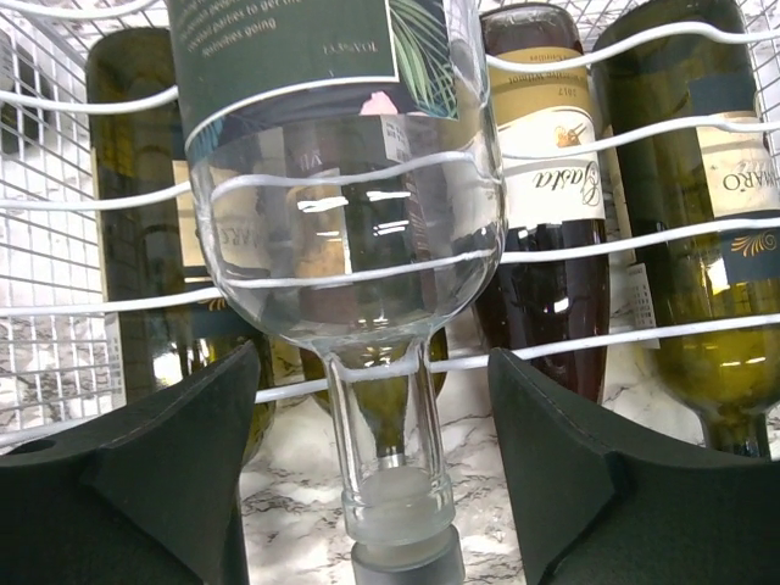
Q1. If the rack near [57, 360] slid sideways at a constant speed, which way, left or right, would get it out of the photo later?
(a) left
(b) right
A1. (b)

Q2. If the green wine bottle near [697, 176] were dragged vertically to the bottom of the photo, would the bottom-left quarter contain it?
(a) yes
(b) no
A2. (b)

